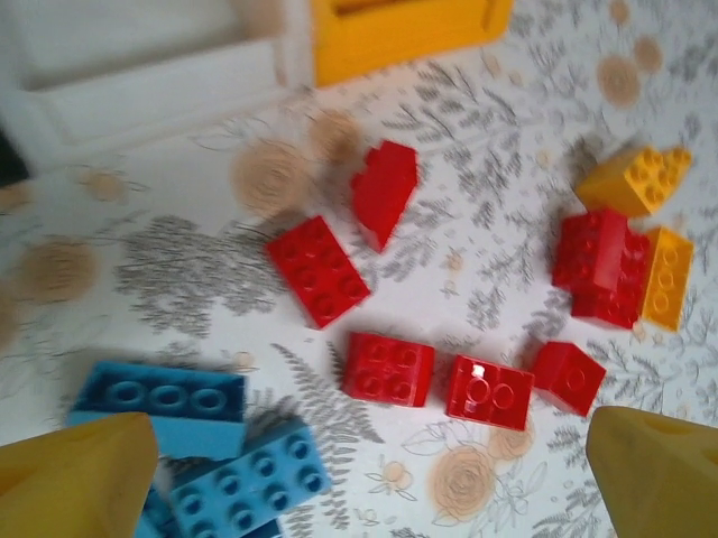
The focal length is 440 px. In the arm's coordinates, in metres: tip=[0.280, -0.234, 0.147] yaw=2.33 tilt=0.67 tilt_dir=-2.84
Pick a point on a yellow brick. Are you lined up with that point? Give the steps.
Yellow brick: at (671, 251)
Spot straight below the gripper: (282, 375)
Offset right in the image ≈ 0.249 m
Offset up in the image ≈ 0.069 m
Image right, in the arm's axes = (cos(yaw), sin(yaw)) = (cos(2.33), sin(2.33)) = (-0.688, 0.725)
Image up, in the arm's axes = (-sin(yaw), cos(yaw)) = (-0.725, -0.688)
Move = offset right × image right + offset up × image up = 0.249 × (-0.688, 0.725) + 0.069 × (-0.725, -0.688) = (-0.221, 0.133) m
Target = tip + move = (0.280, -0.234) + (-0.221, 0.133) = (0.059, -0.101) m
Length of the move = √((-0.221)² + 0.133²) = 0.258 m
Lined up (within 0.02 m)? 0.258 ≥ 0.02, so no
